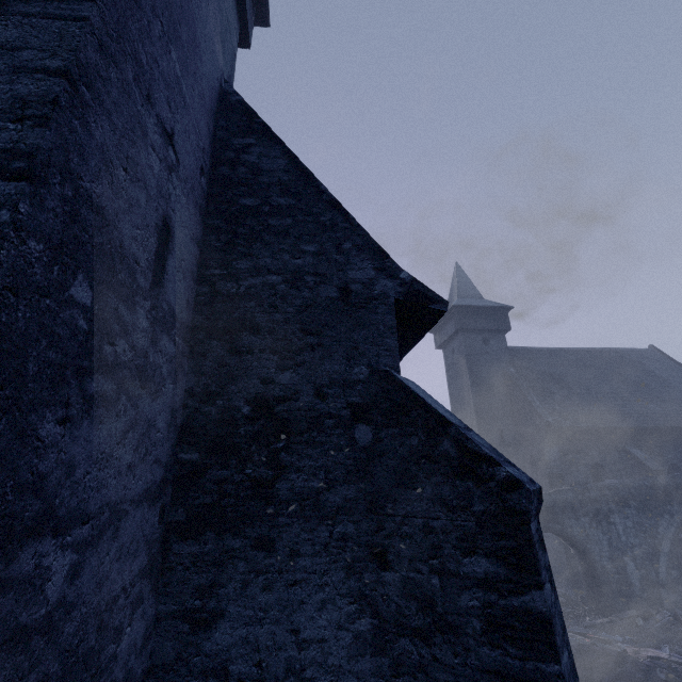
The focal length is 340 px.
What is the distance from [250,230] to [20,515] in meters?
3.76

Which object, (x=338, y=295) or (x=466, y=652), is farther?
(x=338, y=295)

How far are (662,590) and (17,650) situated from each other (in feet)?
59.4

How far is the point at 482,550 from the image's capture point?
282 cm

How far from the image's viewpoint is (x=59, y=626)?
1.78m

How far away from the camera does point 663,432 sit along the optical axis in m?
18.5

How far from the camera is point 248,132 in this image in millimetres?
5211

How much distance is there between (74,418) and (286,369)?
2161mm

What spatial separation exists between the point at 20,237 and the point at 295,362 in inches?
104

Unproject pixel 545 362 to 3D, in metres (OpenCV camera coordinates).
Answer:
(13.70, 1.47, 22.89)

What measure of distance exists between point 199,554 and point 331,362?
2252 mm

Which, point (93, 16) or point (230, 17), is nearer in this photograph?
point (93, 16)

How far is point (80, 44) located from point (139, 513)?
10.3ft

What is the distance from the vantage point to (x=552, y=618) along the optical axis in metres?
2.53

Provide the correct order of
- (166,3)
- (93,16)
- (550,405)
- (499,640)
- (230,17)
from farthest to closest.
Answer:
(550,405) > (230,17) > (166,3) > (499,640) > (93,16)

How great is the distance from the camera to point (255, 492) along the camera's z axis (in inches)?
134

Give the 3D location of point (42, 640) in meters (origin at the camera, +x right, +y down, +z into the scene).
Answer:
(-1.46, 1.46, 1.66)

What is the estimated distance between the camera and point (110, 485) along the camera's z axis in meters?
2.26

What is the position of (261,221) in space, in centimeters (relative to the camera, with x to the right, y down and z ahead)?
(-107, -162, 461)

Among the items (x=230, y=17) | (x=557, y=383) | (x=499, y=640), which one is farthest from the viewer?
(x=557, y=383)

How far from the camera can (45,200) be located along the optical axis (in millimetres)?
1691

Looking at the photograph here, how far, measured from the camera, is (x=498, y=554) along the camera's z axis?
2.75m

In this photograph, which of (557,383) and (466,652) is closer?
(466,652)
